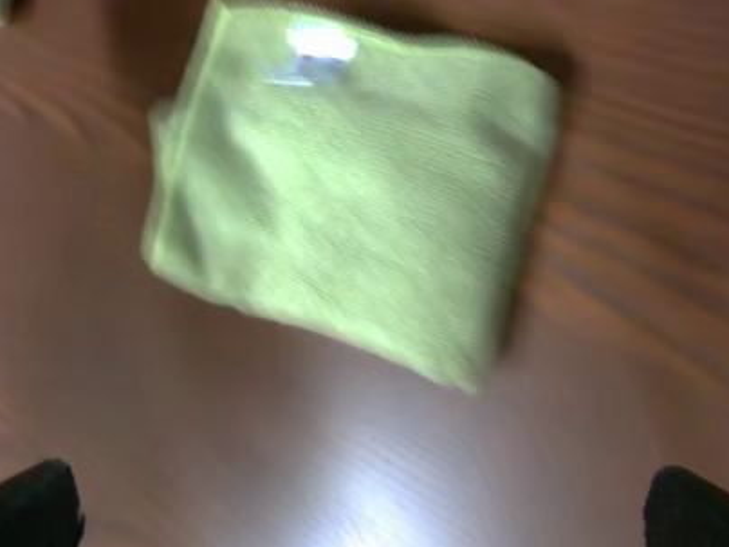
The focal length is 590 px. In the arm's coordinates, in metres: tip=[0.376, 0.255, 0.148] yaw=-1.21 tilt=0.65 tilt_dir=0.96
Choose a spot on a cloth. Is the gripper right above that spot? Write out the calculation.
Cloth: pixel (352, 197)
Going straight down, the gripper lands at: (505, 415)
Offset right in the image ≈ -0.049 m
Offset up in the image ≈ 0.083 m
Image right, in the arm's axes = (cos(yaw), sin(yaw)) = (cos(-1.21), sin(-1.21)) = (0.353, -0.936)
Image up, in the arm's axes = (-sin(yaw), cos(yaw)) = (0.936, 0.353)
Move = offset right × image right + offset up × image up = -0.049 × (0.353, -0.936) + 0.083 × (0.936, 0.353) = (0.060, 0.075) m
Goal = tip + move = (0.376, 0.255) + (0.060, 0.075) = (0.436, 0.330) m
Length of the move = √(0.060² + 0.075²) = 0.096 m
Lined up (within 0.02 m)? 0.096 ≥ 0.02, so no
